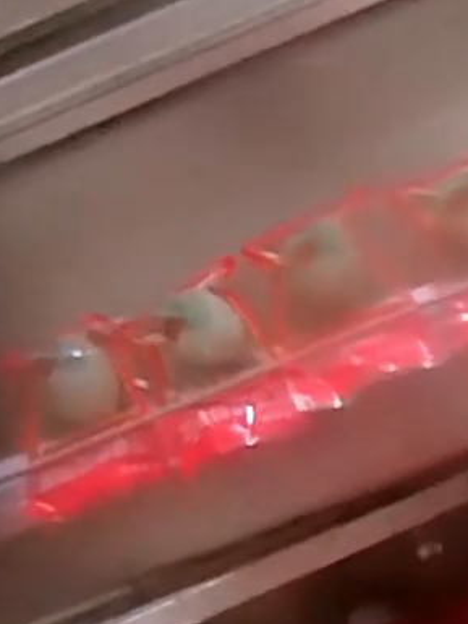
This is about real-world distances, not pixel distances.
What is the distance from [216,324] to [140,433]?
0.258ft

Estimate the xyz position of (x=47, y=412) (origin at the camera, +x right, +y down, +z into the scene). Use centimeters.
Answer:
(-10.8, 5.9, 58.2)

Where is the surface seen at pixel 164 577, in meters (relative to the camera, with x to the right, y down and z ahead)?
(-0.043, 0.166, 0.611)

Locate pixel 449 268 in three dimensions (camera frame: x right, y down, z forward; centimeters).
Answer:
(12.8, -2.6, 56.5)

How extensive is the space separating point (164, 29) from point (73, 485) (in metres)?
0.306

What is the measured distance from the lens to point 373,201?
0.594 meters

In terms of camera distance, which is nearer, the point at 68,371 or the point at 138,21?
the point at 68,371

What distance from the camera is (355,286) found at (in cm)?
57.8

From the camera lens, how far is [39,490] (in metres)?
0.580

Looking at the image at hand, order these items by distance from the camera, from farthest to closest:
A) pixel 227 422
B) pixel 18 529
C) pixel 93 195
1. pixel 93 195
2. pixel 18 529
3. pixel 227 422

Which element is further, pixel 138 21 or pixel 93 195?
pixel 93 195

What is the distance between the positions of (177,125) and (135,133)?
3.2cm

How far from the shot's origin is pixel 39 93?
0.662 meters

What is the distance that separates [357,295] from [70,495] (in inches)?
8.08

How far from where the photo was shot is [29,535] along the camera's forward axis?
0.627m

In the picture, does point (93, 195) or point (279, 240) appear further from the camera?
point (93, 195)

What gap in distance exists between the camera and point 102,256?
0.744m

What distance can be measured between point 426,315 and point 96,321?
0.677 feet

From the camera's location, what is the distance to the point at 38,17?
0.623m

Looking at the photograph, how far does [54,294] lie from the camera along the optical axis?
73.4 centimetres

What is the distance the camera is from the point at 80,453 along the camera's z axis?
1.901ft

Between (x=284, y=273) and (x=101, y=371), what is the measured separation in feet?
0.411

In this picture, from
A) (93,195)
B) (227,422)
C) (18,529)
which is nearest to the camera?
(227,422)
